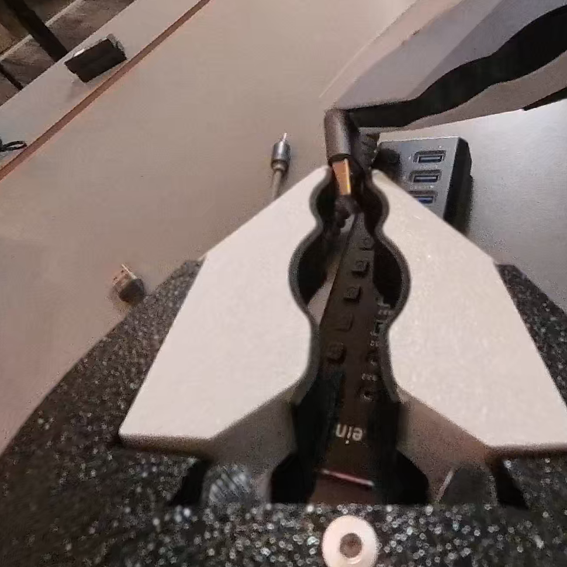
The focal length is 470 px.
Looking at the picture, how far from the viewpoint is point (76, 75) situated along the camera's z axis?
567 mm

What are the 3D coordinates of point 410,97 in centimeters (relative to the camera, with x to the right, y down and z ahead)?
(3.6, -5.3, 12.4)

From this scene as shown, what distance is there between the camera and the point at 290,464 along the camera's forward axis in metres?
0.199

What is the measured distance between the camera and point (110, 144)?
0.433 meters

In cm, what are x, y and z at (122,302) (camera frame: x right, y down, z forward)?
(-9.6, 0.8, 30.8)

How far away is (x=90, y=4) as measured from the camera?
11.097ft

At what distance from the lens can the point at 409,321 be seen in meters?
0.082

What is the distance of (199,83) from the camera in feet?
1.411

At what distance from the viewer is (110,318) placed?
0.305 meters

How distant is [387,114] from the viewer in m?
0.135

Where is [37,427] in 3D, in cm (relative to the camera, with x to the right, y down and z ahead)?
(-3.3, 1.9, 7.4)

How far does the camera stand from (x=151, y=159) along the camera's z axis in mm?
388
